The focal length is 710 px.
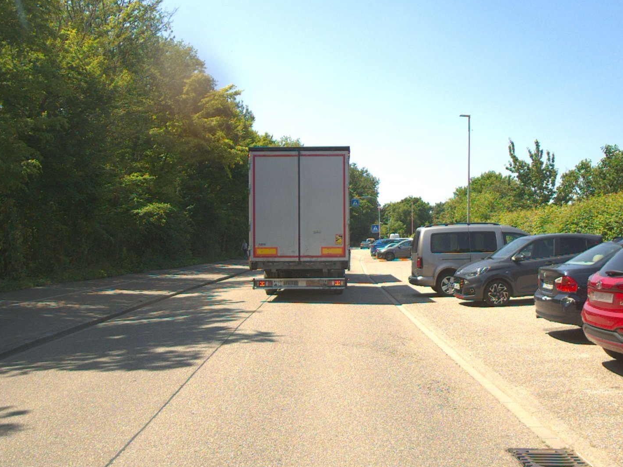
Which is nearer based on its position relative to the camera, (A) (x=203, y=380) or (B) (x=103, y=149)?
(A) (x=203, y=380)

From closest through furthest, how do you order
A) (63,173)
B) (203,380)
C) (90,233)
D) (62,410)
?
(62,410), (203,380), (63,173), (90,233)

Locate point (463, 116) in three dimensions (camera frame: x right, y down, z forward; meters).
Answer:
(9.17, -6.70, 42.46)

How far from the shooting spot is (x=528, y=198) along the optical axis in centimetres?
4107

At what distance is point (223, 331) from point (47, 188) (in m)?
14.5

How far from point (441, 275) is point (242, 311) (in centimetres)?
615

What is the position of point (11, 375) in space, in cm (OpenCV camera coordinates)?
(-371, 167, 879)

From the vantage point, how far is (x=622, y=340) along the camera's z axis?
744 cm

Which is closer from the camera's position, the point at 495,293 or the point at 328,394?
the point at 328,394

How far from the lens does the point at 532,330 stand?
37.3ft

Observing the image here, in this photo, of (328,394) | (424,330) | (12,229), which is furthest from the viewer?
(12,229)

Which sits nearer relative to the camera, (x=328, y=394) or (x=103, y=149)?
(x=328, y=394)

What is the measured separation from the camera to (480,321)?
42.1 ft

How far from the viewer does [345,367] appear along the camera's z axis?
8522 millimetres

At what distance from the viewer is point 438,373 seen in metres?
8.29

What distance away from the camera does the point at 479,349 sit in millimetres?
9730

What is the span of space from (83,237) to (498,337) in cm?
2176

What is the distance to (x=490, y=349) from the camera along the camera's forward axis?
9.83 meters

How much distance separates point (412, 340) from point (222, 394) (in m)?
4.61

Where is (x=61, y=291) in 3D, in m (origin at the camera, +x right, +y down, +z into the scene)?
(-7.22, 1.60, 20.58)

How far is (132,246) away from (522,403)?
34.7m

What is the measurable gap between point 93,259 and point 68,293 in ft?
35.9

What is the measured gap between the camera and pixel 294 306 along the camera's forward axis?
53.4ft
